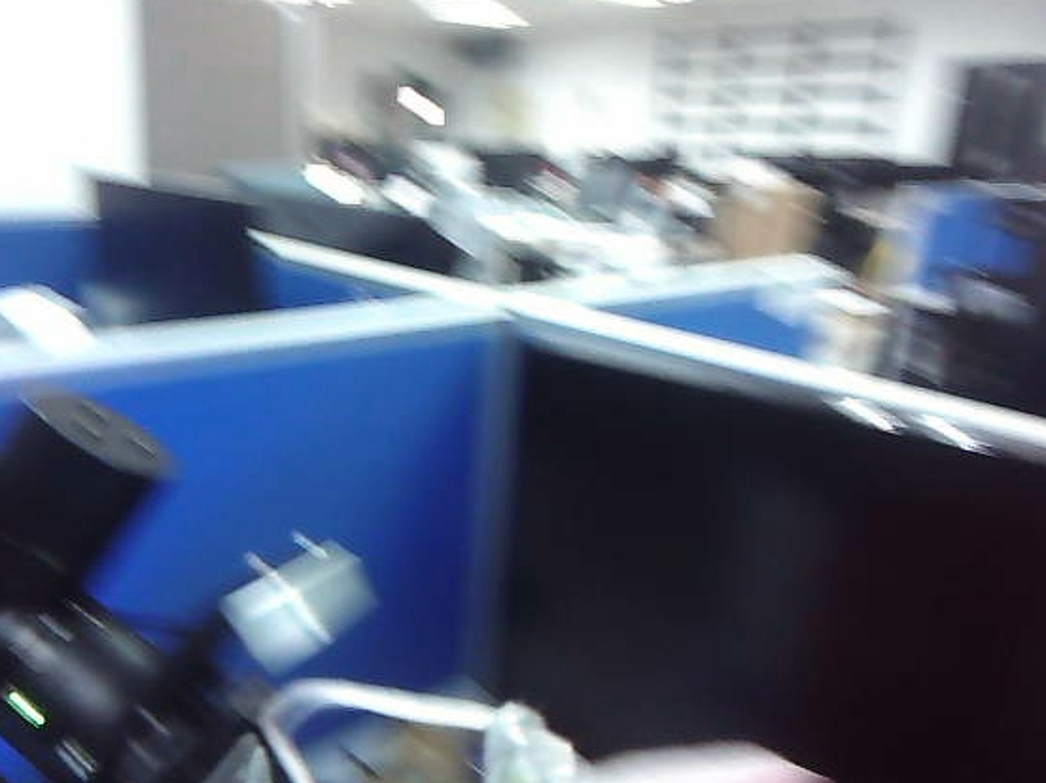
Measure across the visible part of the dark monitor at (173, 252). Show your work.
Real size ~ 16.3 cm
Opposite edges: (173, 191), (173, 318)
Size in pixels = 318 - 191 = 127 px
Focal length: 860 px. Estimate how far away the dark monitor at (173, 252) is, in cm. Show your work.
Distance from the camera = focal length * real size / size in pixels = 860 * 16.3 / 127 = 110.4 cm
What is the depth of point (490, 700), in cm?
64.0
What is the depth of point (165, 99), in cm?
269.9
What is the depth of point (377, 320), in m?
0.80
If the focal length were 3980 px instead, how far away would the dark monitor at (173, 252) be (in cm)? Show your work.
Distance from the camera = focal length * real size / size in pixels = 3980 * 16.3 / 127 = 510.8 cm
